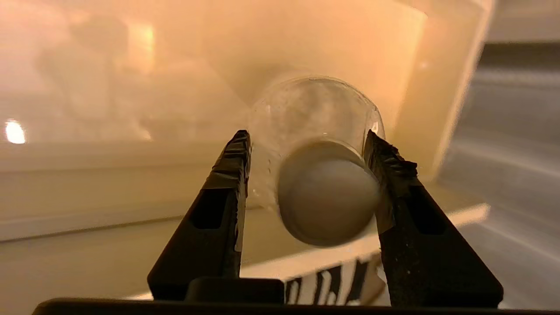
Judging by eye, the surface at (530, 152) is 68.4 centimetres from the camera.
The camera is separated from the surface at (409, 85) by 35.7 centimetres.
Seen from the camera, the surface at (480, 130) lies at a depth of 77.4 centimetres.
The distance between the camera and the surface at (520, 151) comes out to 69.8 centimetres.
The distance between the lens and the surface at (467, 138) is 80.5 centimetres.
